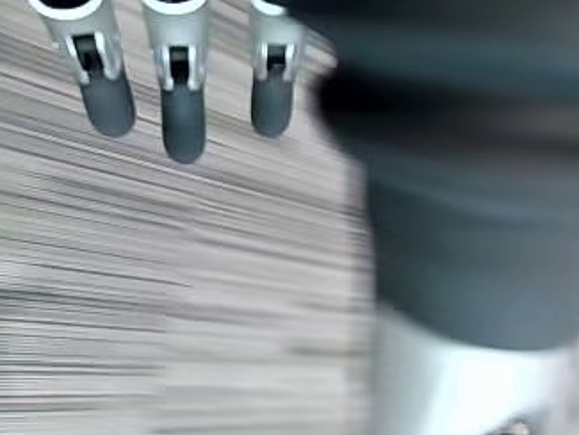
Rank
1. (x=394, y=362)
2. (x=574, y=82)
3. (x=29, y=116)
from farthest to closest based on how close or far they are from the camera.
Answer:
1. (x=29, y=116)
2. (x=394, y=362)
3. (x=574, y=82)

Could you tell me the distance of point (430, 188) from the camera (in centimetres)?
8.5

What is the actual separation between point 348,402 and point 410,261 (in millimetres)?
949

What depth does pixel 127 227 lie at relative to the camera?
0.68m

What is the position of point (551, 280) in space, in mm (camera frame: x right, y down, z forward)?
(42, 10, 92)

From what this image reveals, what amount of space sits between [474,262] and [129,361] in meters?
0.66

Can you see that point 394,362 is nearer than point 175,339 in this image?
Yes

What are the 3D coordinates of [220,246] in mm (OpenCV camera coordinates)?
(-103, 43, 783)

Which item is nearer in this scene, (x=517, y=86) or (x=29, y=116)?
(x=517, y=86)

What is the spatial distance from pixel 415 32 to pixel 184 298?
27.49 inches

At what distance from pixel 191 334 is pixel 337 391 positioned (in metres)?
0.34

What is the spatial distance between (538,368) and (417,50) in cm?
6.5

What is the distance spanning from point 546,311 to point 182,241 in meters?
0.67

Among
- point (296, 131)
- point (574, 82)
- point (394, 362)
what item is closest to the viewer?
point (574, 82)

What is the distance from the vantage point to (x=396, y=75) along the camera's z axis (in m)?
0.08

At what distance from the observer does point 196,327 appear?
2.469 ft

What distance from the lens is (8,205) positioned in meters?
0.57

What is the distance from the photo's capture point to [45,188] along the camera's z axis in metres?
0.60

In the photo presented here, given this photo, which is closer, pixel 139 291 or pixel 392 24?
pixel 392 24

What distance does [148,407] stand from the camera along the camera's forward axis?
697 millimetres

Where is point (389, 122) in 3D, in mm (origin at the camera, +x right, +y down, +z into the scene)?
(15, -14, 84)

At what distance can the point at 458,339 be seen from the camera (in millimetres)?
101

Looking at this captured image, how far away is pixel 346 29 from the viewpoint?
82 mm
